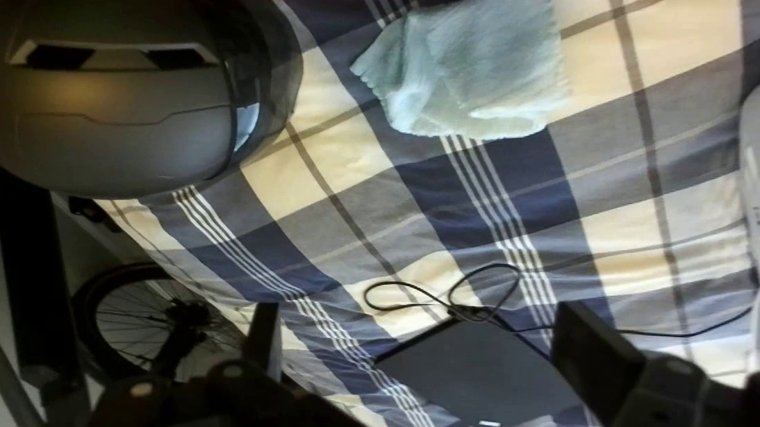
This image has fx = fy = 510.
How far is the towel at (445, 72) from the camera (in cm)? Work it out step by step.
Actual span ≈ 17.7 cm
Endpoints: (363, 80), (563, 62)
Apparent span = sqrt((563 - 363)^2 + (80 - 62)^2) = 201 px
Distance = focal length * actual span / apparent span = 510 * 17.7 / 201 = 44.9 cm
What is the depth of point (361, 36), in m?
0.471
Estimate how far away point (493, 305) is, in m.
0.734
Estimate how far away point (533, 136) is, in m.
0.510
